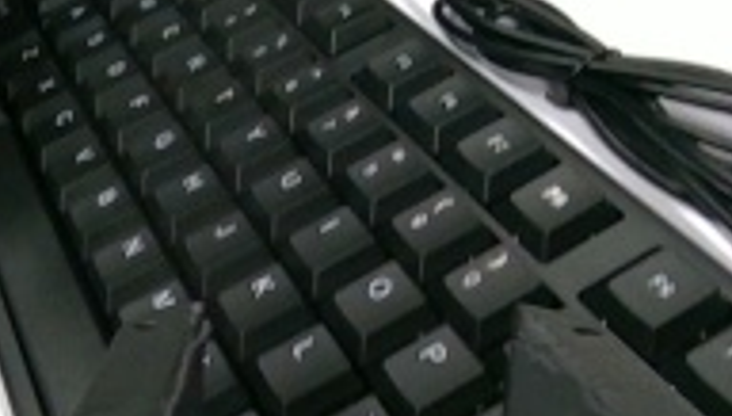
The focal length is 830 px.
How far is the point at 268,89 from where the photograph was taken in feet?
0.696

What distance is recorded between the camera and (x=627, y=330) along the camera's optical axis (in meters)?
0.148

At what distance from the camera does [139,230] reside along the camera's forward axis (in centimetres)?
18.2

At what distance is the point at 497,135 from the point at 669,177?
4.1 cm

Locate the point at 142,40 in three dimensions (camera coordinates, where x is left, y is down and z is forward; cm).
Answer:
(6.4, -4.7, 23.5)

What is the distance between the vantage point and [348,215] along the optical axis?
174 millimetres

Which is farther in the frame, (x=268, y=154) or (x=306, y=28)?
(x=306, y=28)

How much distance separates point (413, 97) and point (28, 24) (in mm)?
130

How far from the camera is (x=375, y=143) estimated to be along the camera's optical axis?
0.191m

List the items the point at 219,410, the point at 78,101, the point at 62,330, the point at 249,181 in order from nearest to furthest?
the point at 219,410, the point at 62,330, the point at 249,181, the point at 78,101

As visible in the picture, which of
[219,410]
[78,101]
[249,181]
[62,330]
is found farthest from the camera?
[78,101]

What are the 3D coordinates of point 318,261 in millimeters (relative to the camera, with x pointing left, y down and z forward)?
(10, 11, 167)

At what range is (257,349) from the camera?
0.158m

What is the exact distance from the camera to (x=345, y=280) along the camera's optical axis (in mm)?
167

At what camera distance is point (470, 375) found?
0.471 feet

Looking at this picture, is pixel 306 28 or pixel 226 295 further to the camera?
pixel 306 28

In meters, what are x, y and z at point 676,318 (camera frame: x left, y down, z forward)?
(-0.052, 0.019, 0.145)

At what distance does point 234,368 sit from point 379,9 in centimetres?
10.9

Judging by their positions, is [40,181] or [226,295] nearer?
[226,295]

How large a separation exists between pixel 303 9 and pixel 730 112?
108mm

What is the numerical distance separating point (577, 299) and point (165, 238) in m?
0.089

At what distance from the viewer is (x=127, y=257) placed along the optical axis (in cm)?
17.7

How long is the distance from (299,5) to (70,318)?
10.8 cm
